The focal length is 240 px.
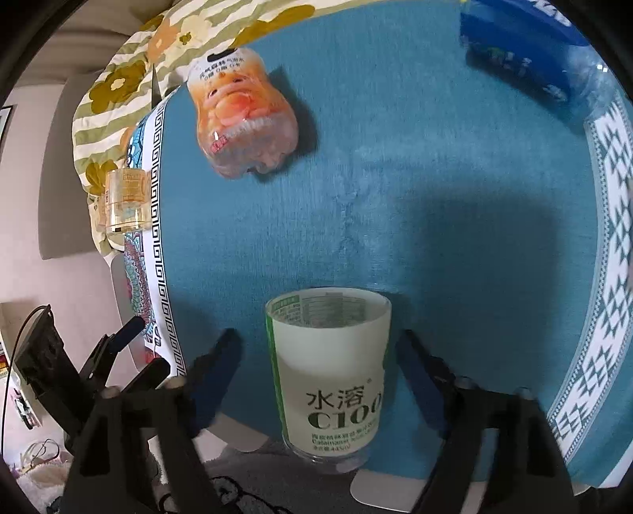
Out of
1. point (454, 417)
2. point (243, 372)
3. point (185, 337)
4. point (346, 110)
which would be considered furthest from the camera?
point (185, 337)

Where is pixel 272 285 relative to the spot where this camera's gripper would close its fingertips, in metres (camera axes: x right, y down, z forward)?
(-0.034, -0.025, 0.046)

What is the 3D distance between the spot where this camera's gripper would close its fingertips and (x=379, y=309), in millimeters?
40

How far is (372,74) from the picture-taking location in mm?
112

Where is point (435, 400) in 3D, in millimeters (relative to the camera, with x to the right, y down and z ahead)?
(43, 47, 71)

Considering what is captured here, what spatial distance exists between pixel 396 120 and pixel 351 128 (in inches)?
1.08

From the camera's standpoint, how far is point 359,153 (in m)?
0.129

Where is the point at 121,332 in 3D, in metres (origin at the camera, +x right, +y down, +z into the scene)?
(-0.223, 0.072, 0.202)

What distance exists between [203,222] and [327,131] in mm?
135

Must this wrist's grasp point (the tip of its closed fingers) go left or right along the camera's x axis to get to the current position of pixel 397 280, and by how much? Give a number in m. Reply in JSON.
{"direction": "right", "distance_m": 0.045}

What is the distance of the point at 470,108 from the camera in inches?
3.66

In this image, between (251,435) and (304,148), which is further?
(251,435)

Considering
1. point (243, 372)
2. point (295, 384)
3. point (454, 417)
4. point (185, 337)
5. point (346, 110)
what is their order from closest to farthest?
point (454, 417)
point (295, 384)
point (346, 110)
point (243, 372)
point (185, 337)

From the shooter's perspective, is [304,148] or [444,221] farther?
[304,148]

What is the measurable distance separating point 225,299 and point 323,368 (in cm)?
13.8

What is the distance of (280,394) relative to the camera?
0.361 feet

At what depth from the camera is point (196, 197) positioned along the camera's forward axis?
0.658 ft

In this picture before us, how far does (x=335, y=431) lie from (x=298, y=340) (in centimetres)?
5.4

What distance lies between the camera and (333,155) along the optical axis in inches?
5.36

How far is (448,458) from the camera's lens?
0.042 m

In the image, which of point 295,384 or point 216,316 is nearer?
point 295,384

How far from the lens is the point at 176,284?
241 mm

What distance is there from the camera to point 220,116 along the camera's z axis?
99 mm

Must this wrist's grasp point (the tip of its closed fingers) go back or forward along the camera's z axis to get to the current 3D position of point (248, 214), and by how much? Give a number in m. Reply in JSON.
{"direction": "forward", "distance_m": 0.045}

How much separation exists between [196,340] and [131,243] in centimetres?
19.4

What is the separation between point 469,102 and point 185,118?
258 millimetres

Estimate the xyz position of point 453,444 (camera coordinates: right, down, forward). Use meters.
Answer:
(0.038, 0.048, 0.046)
